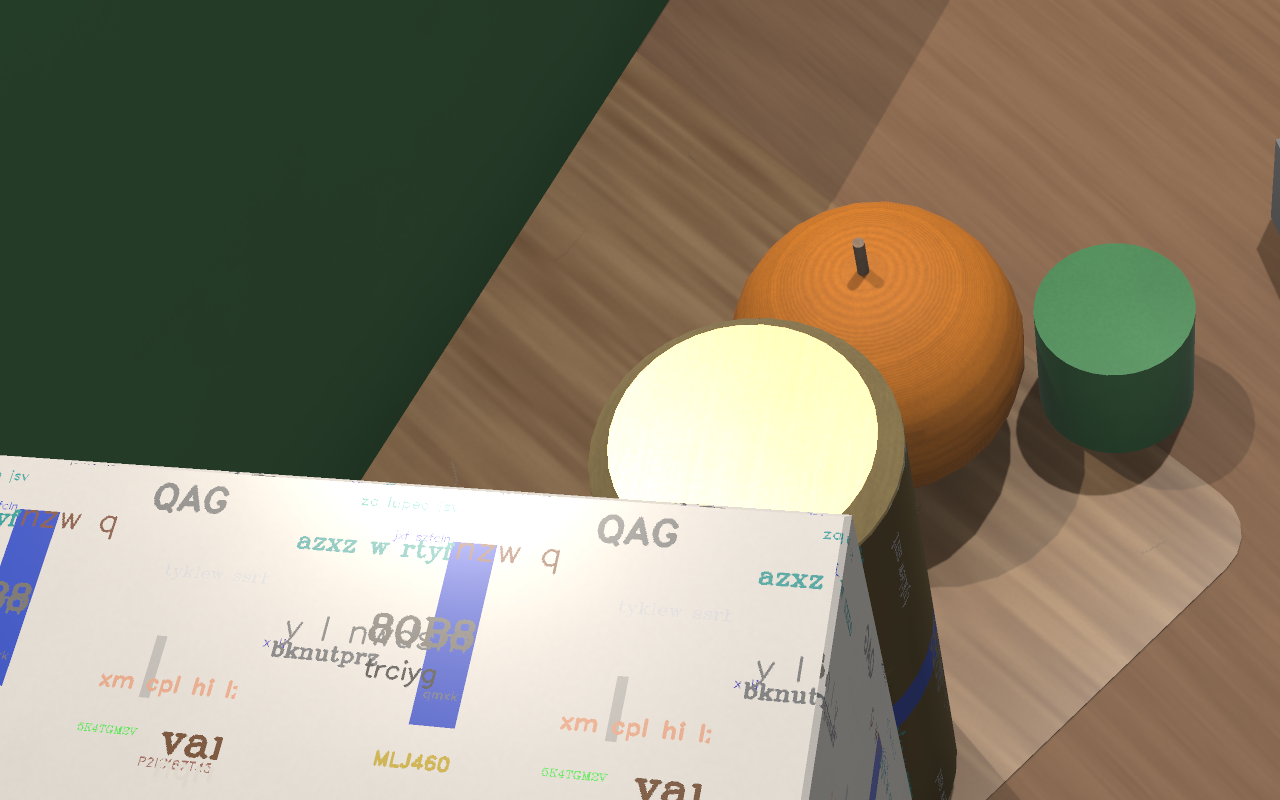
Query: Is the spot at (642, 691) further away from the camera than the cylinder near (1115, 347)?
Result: no
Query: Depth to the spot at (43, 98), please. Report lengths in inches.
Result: 17.0
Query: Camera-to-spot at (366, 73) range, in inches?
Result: 20.6
